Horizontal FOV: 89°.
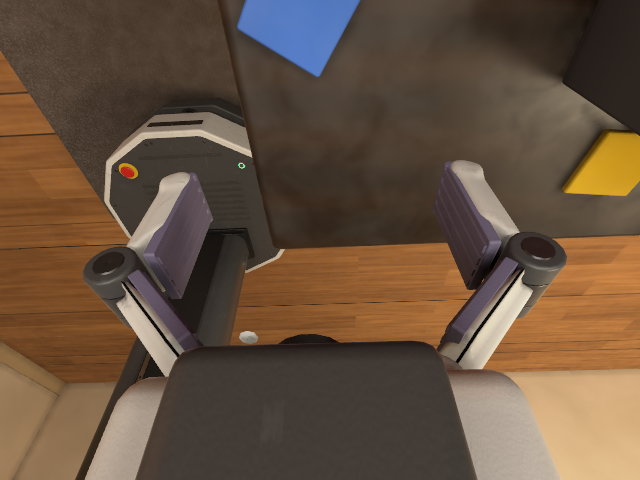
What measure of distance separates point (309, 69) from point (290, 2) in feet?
0.105

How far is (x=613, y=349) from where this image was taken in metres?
2.164

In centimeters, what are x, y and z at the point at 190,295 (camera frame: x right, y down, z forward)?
(-34.1, 14.6, 84.9)

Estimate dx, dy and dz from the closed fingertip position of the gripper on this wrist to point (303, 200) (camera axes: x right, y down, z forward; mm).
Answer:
(-13, -11, 120)

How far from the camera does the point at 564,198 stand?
0.255 meters

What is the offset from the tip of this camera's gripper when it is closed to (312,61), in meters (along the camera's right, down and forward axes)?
(-0.004, -0.079, 0.045)

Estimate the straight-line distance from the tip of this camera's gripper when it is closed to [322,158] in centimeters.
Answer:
10.1

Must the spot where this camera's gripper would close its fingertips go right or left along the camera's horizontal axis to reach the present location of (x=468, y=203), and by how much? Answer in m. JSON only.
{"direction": "right", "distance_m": 0.049}

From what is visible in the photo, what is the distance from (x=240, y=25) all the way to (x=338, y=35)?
51 millimetres

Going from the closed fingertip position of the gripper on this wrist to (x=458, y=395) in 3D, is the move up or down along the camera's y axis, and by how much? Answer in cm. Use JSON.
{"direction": "down", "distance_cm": 4.6}

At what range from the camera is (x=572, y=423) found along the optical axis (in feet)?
7.079

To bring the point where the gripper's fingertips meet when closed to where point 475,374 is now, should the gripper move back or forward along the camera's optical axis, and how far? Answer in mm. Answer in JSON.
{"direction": "back", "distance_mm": 80}

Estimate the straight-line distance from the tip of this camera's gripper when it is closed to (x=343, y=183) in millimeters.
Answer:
112

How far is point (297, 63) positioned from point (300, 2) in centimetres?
2.8

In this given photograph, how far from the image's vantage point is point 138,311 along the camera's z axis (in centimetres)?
8.9

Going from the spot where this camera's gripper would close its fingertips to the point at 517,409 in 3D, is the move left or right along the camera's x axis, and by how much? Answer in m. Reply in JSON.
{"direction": "right", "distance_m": 0.031}

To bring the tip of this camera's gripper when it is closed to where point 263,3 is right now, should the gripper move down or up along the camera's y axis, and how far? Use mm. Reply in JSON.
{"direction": "up", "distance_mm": 97}

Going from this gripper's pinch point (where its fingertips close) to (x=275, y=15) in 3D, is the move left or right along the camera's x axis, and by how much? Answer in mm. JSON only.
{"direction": "left", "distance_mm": 23}

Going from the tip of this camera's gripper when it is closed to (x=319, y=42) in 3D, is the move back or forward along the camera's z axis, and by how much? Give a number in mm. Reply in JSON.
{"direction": "forward", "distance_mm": 38}

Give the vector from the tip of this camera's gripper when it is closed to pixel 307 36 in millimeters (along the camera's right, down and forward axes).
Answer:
(-7, -87, 36)
